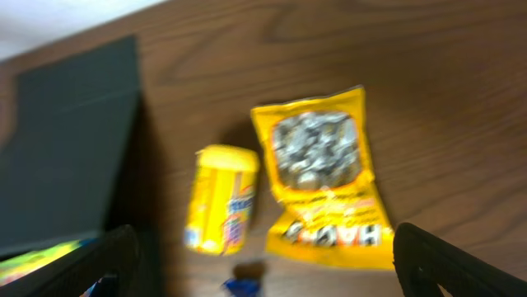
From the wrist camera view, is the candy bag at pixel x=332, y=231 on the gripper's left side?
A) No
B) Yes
A
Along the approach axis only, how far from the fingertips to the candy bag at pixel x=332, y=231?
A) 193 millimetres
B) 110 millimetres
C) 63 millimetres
B
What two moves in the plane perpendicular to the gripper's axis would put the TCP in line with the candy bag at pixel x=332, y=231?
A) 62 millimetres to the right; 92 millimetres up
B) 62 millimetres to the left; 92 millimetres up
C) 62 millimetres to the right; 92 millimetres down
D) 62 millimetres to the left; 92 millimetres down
C
